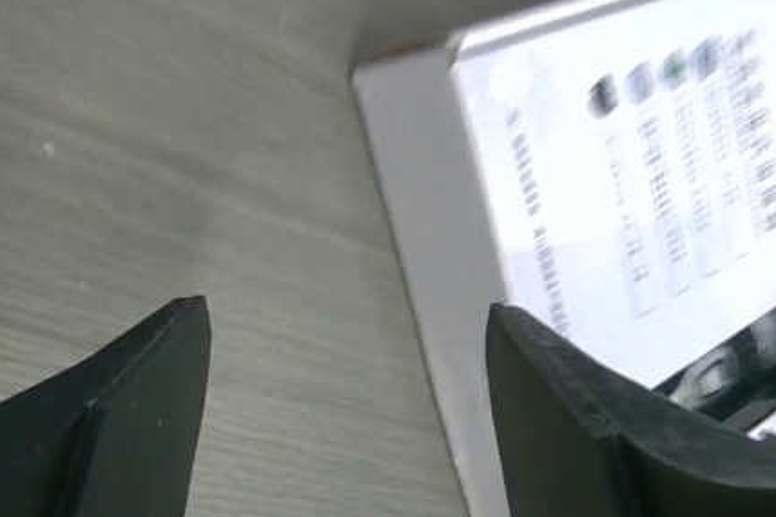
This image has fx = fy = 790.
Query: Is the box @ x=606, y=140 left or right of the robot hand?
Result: right
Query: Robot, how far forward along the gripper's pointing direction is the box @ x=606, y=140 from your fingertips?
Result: ~4.8 inches
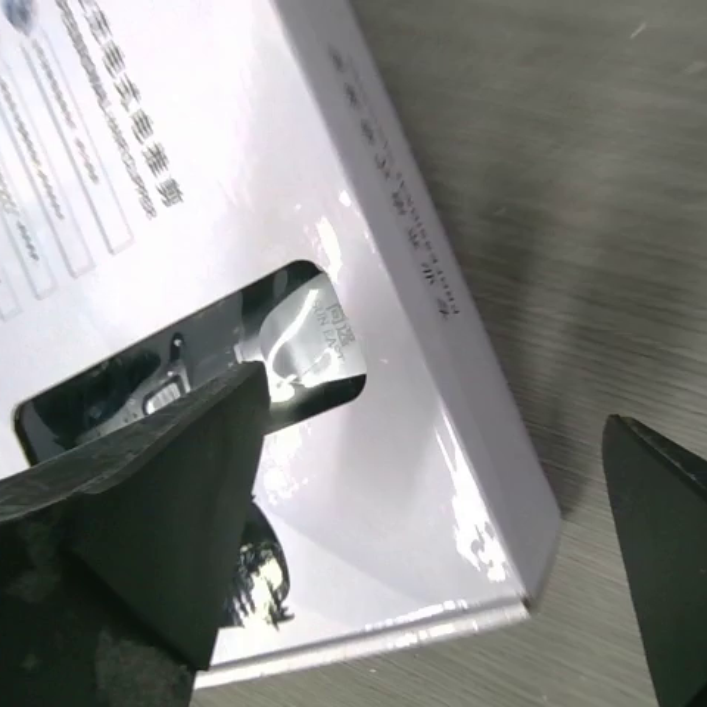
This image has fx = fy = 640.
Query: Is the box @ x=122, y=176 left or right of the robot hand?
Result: left
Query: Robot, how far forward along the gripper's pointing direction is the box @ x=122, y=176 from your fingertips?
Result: ~3.4 inches
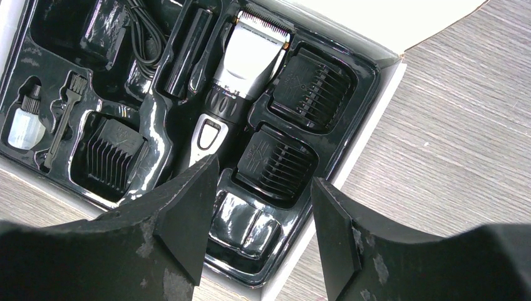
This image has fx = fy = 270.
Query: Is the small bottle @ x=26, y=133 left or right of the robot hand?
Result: left
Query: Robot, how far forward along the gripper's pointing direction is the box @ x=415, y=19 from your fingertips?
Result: ~2.8 inches
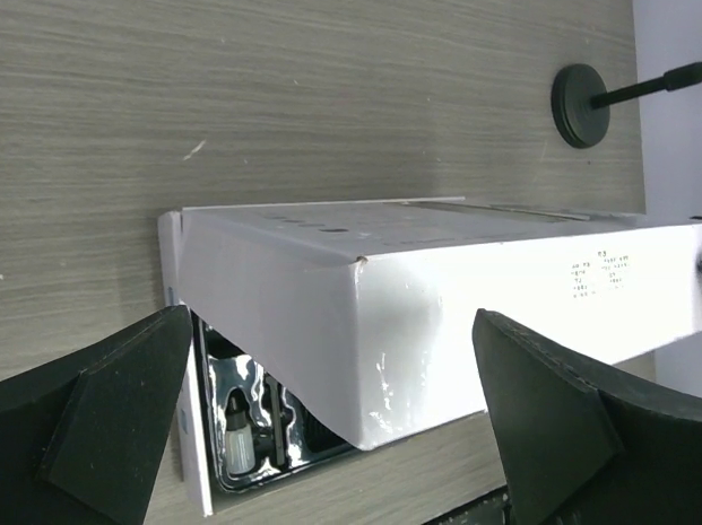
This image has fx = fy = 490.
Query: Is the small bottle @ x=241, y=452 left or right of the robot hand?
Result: left
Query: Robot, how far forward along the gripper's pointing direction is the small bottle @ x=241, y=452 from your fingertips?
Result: ~1.3 inches
